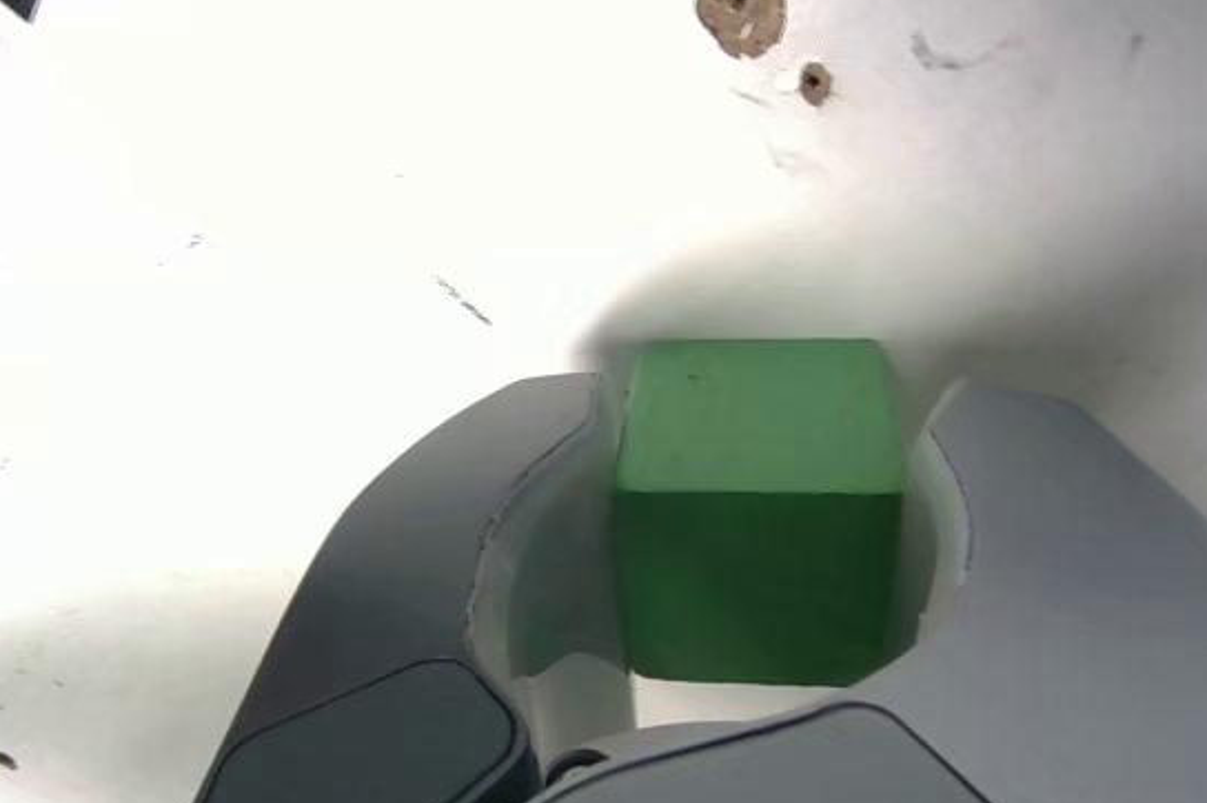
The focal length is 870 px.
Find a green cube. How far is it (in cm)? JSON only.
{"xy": [757, 506], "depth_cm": 11.0}
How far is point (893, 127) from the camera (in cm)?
12.1
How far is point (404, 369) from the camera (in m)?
0.16
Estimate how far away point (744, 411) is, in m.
0.12
